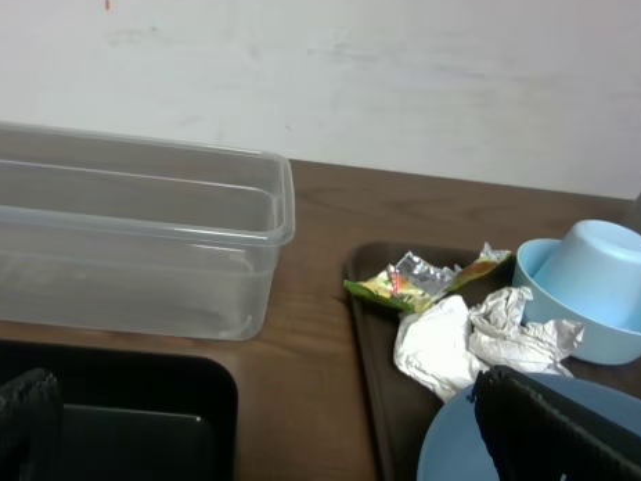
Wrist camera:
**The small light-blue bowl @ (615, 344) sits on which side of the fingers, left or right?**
right

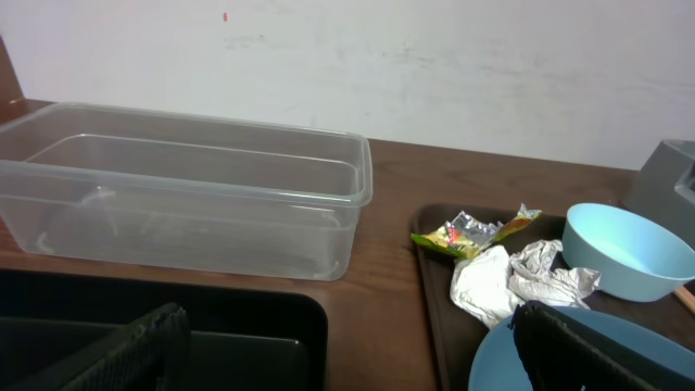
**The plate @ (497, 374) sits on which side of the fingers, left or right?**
right

